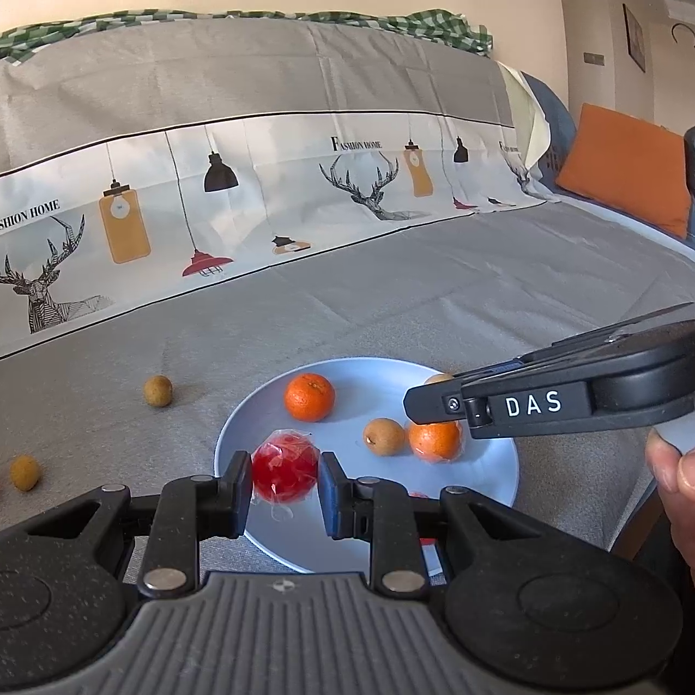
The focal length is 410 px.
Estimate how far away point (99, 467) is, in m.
0.285
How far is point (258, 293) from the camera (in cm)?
51.1
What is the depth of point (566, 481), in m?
0.232
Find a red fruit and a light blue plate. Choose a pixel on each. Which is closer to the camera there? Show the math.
Red fruit: at (284, 461), depth: about 13.6 cm
Light blue plate: at (369, 385), depth: about 32.9 cm
Comparison: 13.6 < 32.9
Closer to the camera: red fruit
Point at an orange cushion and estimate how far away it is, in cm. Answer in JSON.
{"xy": [602, 163], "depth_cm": 94.5}
